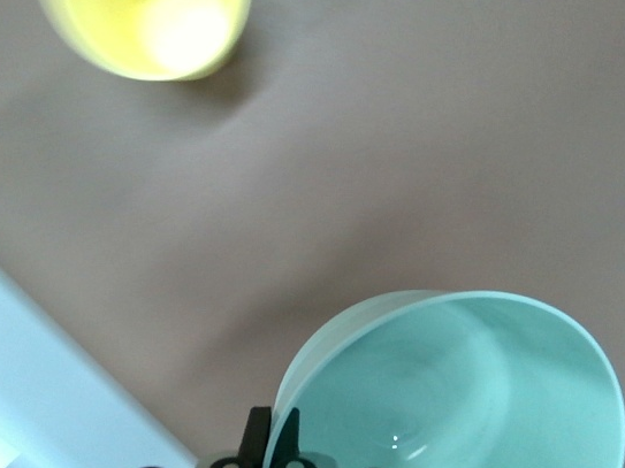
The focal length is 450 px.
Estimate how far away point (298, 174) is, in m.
0.281
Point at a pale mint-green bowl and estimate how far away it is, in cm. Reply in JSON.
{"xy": [478, 394], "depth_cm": 19.6}
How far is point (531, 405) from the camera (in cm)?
18.4
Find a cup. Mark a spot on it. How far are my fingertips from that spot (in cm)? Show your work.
Where the fingertips would meet: pixel (273, 433), depth ~ 16.4 cm
Cup: pixel (138, 30), depth ~ 23.9 cm
Ahead = object depth - fingertip depth = 23.9 - 16.4 = 7.5 cm
Right of the fingertips ~ -7.8 cm
Down from the fingertips ~ -18.9 cm
Distance = sqrt(ahead**2 + right**2 + down**2) = sqrt(7.5**2 + (-7.8)**2 + (-18.9)**2) = 21.8 cm
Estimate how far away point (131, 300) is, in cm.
29.7
